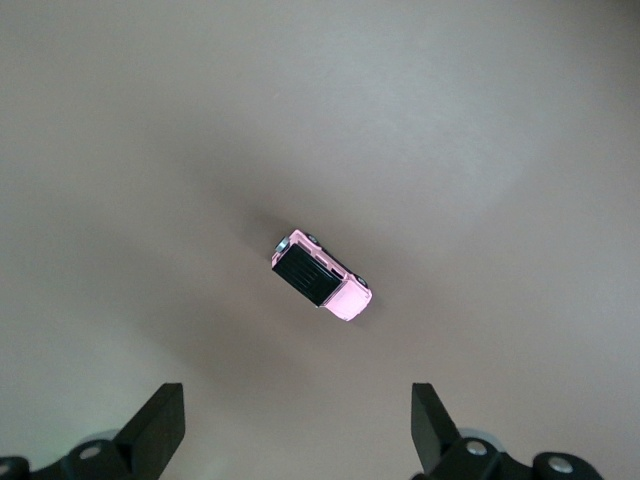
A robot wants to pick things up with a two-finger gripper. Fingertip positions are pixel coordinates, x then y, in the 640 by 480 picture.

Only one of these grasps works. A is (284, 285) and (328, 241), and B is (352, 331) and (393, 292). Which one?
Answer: A

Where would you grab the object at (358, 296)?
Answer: [[300, 296], [342, 254]]

